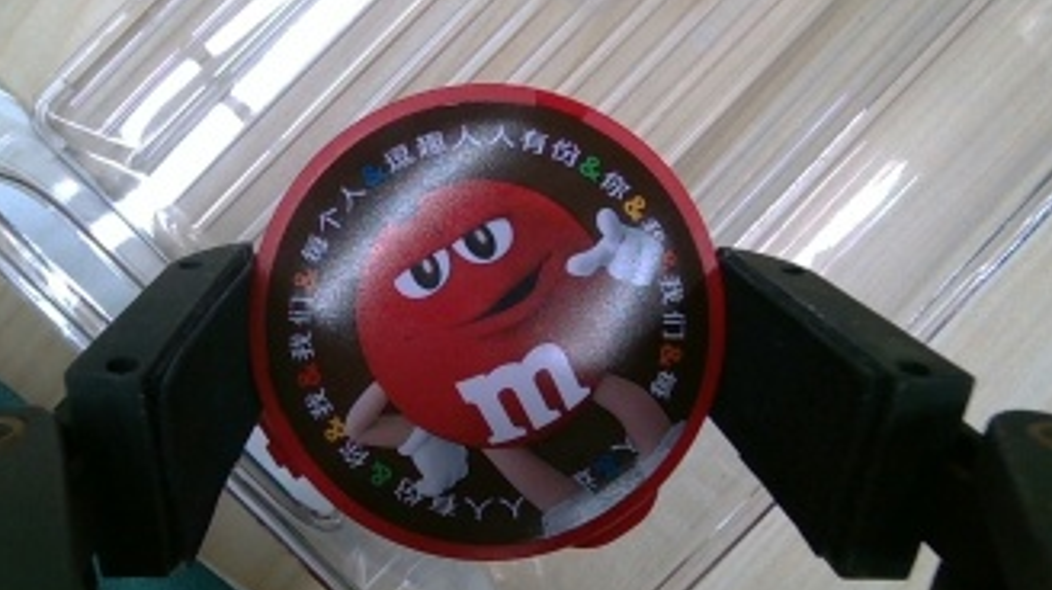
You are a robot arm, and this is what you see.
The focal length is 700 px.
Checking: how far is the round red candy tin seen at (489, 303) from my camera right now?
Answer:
around 90 millimetres
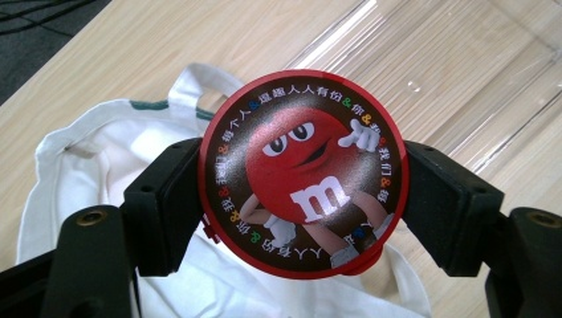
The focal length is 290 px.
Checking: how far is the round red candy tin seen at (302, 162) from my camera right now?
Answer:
around 89 millimetres
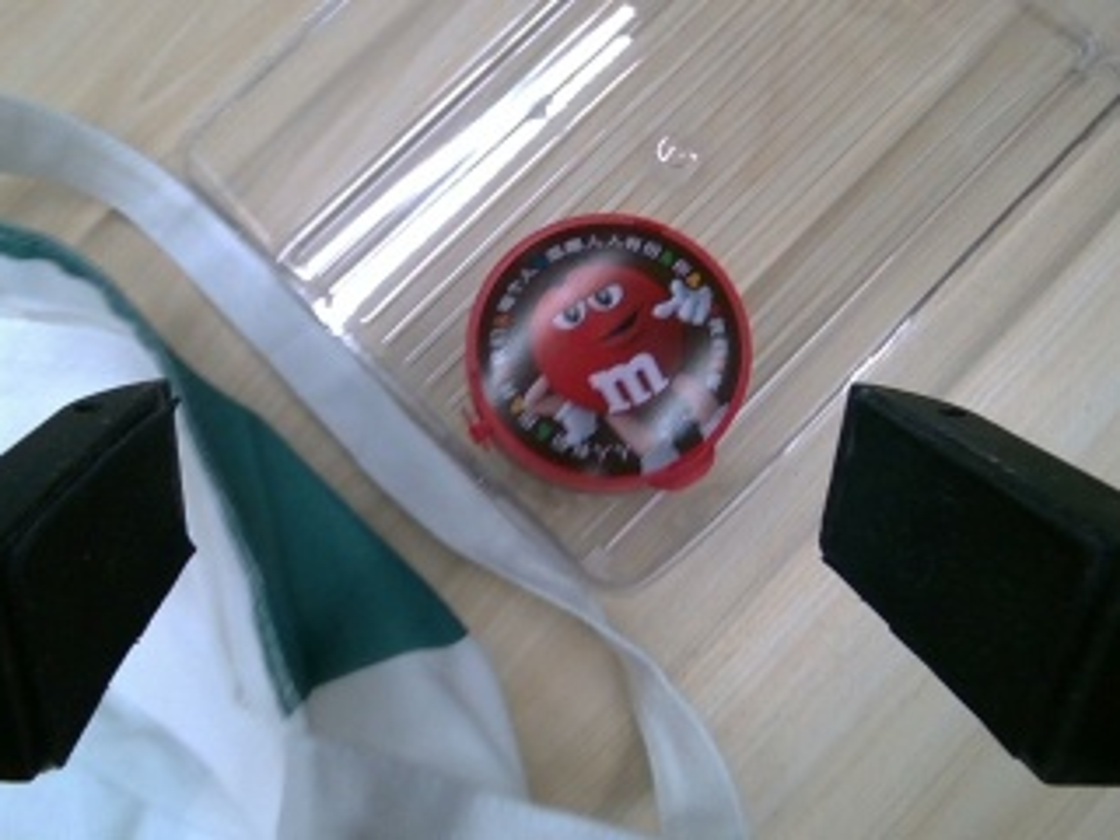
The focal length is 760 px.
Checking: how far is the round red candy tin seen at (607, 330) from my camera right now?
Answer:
around 172 millimetres
